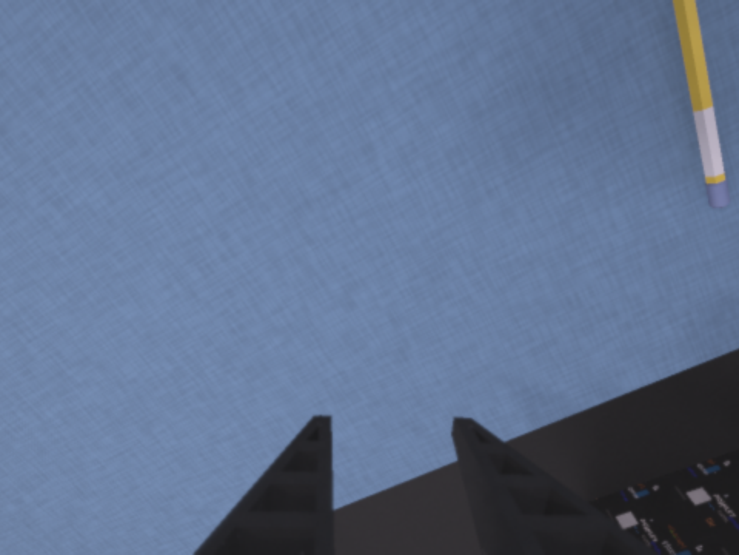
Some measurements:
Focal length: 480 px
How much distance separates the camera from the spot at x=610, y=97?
21.4 cm
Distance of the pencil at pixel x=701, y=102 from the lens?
20.9 cm
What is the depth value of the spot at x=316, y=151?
22.1 cm
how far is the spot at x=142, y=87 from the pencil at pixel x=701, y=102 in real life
23.9 cm
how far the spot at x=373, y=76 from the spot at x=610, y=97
10.2 cm
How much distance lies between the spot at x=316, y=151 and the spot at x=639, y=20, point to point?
14.2 cm
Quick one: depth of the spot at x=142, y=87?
20.9 cm
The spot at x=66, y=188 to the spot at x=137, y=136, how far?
4.7 cm
